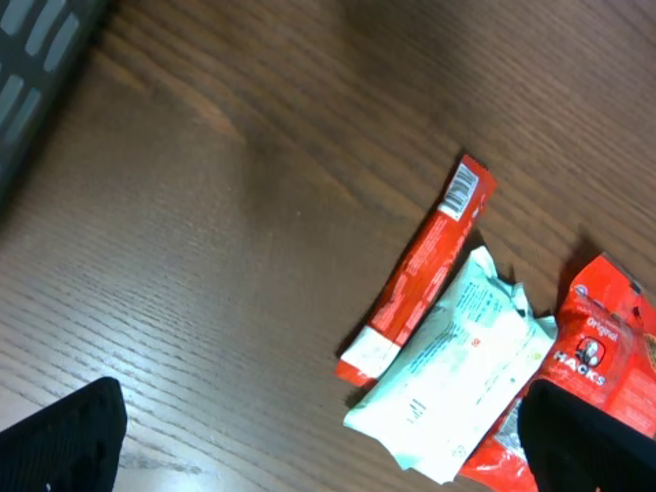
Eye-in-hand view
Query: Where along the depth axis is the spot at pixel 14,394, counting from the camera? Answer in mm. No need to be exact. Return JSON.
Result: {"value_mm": 235}
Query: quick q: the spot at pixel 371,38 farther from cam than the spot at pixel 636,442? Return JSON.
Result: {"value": true}
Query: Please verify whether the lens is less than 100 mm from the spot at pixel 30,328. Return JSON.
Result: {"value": false}
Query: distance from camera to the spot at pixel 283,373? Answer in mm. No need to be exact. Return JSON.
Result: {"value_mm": 265}
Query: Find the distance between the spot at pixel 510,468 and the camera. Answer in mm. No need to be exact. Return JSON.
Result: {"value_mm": 283}
